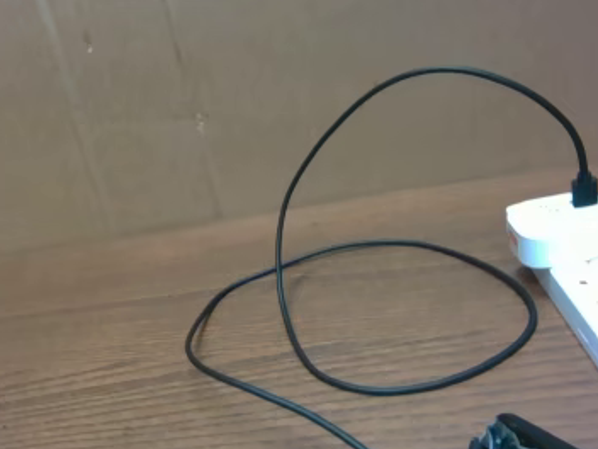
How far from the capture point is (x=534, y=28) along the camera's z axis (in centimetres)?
55.1

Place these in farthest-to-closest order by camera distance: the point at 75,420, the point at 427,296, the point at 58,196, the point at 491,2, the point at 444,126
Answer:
the point at 58,196 > the point at 444,126 > the point at 491,2 > the point at 427,296 > the point at 75,420

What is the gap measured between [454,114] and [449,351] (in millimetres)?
292

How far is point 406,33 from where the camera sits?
21.98 inches

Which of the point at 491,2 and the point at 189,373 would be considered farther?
the point at 491,2

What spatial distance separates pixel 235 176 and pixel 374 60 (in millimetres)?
192

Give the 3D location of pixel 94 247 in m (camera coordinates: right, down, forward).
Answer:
(-0.253, 0.028, 0.653)

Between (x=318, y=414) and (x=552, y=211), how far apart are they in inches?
8.52

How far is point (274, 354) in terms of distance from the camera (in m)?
0.406

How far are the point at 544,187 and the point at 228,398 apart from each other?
372 millimetres

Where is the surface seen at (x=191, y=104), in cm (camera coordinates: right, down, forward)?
(-11.9, -13.2, 60.0)

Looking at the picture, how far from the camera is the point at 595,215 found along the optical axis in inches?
15.37

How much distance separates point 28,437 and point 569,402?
1.140 ft

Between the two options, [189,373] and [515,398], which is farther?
[189,373]

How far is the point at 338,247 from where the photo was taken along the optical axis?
1.740 feet

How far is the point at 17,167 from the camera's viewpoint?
2.111ft

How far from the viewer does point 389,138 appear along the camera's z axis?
602mm

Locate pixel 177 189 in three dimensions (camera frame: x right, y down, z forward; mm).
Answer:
(-144, -41, 642)

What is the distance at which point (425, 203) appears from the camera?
0.581 meters

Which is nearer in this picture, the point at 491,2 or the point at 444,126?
the point at 491,2

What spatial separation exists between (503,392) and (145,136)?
452 millimetres

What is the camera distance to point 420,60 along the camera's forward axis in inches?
22.37

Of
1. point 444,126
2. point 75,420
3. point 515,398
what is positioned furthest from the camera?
point 444,126
